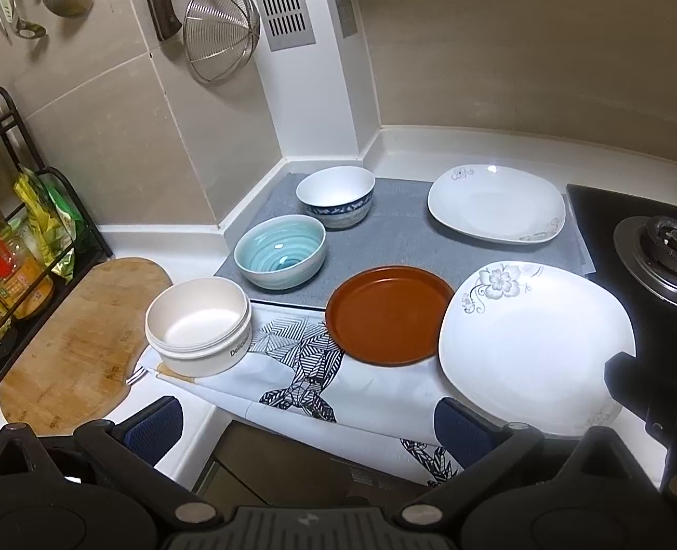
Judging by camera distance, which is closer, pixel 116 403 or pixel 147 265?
pixel 116 403

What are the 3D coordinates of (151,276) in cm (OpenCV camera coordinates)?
(-30.0, -0.2, 56.9)

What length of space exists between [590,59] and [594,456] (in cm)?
72.9

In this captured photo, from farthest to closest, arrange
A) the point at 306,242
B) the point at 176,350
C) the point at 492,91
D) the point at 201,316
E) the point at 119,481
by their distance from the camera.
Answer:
the point at 492,91 → the point at 306,242 → the point at 201,316 → the point at 176,350 → the point at 119,481

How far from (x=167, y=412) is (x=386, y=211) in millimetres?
523

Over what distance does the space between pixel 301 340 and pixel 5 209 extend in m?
0.71

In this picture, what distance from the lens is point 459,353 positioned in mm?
358

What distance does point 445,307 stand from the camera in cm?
42.6

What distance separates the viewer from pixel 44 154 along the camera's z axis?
0.56 metres

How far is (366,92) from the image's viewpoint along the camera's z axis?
2.177ft

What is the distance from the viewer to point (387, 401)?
1.161 feet

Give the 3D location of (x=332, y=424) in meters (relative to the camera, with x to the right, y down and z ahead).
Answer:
(-0.005, 0.140, 0.344)

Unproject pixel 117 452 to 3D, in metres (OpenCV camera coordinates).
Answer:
(-0.050, 0.040, 0.071)

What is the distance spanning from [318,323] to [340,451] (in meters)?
0.16

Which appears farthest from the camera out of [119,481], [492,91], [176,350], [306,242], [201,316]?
[492,91]

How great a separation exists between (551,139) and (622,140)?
159mm

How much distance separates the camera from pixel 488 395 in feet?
1.07

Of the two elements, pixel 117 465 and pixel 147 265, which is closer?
pixel 117 465

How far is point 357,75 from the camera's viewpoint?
61.4 cm

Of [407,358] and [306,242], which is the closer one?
[407,358]

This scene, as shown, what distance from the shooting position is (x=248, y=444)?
0.44m

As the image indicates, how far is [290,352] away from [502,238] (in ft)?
1.02

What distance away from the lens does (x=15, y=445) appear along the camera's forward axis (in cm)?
6.3
